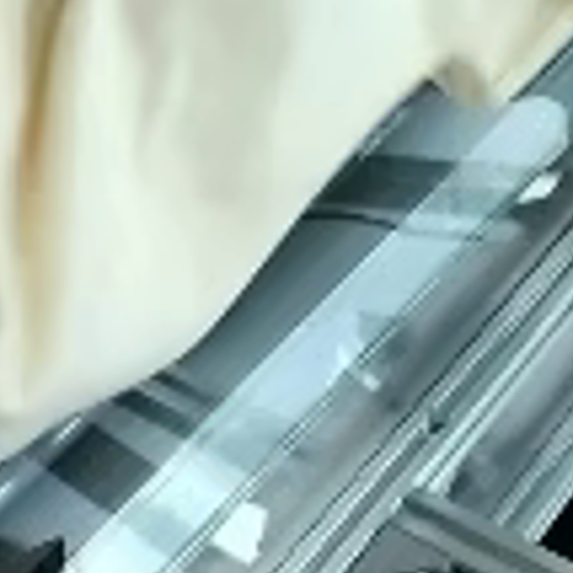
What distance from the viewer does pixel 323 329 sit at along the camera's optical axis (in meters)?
0.404

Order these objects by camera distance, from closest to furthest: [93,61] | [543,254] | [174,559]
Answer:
[93,61], [174,559], [543,254]

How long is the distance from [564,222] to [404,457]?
0.445 ft

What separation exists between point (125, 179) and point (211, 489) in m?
0.128

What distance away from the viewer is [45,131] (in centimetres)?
26.4

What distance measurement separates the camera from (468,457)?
50.3 cm

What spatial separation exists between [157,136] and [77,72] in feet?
0.094

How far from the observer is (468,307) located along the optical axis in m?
0.496

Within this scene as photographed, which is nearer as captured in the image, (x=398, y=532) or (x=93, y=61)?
(x=93, y=61)

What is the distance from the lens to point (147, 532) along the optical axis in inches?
14.08

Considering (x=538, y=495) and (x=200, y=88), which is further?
(x=538, y=495)

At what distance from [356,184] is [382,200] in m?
0.013

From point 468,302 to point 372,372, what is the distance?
0.203 ft

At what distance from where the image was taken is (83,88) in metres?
0.266

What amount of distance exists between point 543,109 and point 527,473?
0.192 metres

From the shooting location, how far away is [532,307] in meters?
0.517

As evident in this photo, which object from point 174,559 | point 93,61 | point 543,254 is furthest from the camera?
point 543,254

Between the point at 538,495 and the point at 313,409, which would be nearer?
the point at 313,409

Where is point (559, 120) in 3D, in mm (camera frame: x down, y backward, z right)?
(-64, -498, 105)

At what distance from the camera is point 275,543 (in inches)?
16.93

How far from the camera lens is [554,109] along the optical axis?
492 millimetres

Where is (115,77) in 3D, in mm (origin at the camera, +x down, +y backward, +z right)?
(-43, -272, -35)

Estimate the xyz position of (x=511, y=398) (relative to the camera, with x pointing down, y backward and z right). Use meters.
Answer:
(0.044, -0.506, 0.089)
